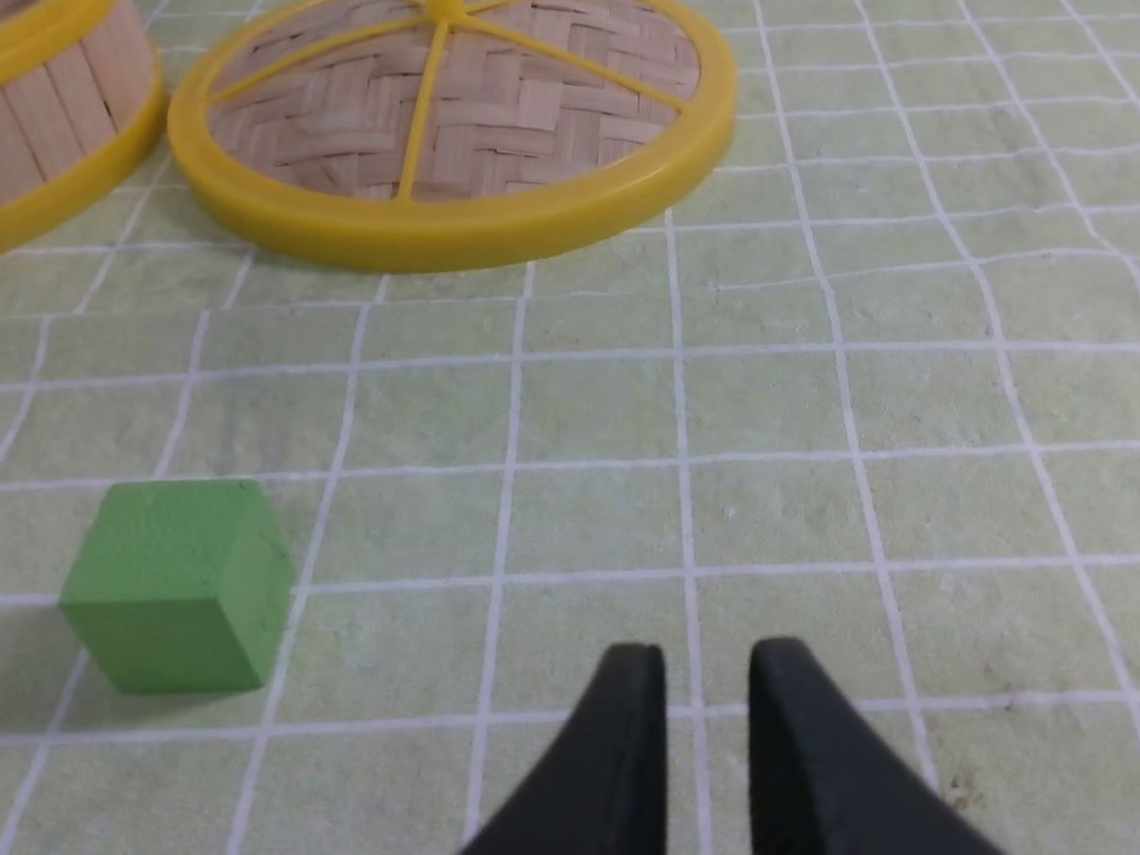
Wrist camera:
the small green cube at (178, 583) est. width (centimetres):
5.0
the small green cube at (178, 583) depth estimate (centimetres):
23.1
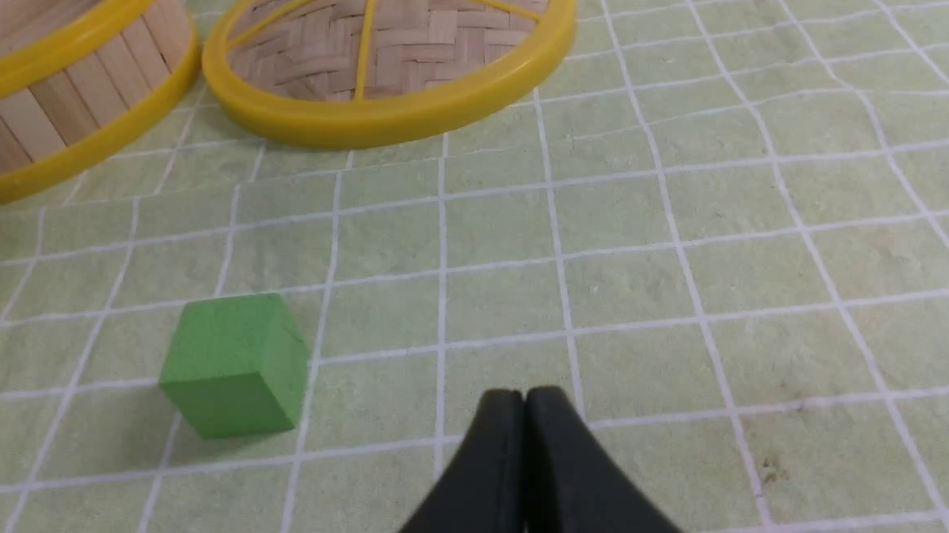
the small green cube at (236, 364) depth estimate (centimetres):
23.8
